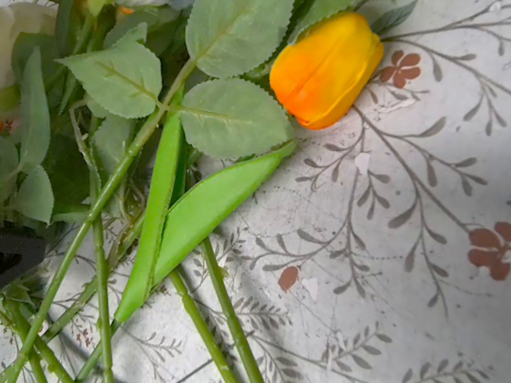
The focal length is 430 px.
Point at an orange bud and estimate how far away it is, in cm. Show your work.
Position in the image: (323, 71)
Opposite edges: (282, 105), (377, 36)
Size in the image = √((377 - 282)² + (105 - 36)²) = 117 px
Physical size ≈ 4.4 cm
Distance = focal length · physical size / size in the image = 430 · 4.4 / 117 = 16.2 cm
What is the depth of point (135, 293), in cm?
19.8
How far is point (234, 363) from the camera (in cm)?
19.4
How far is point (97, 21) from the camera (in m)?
0.22
